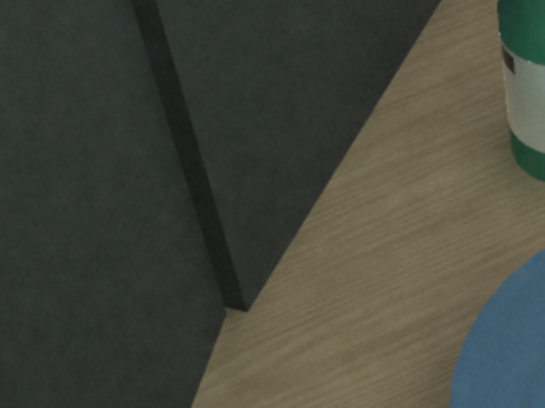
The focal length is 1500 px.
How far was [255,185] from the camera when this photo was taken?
1.624 ft

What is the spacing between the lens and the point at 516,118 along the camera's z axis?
521mm

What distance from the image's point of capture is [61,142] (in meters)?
0.389

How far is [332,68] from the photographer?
53.0 cm
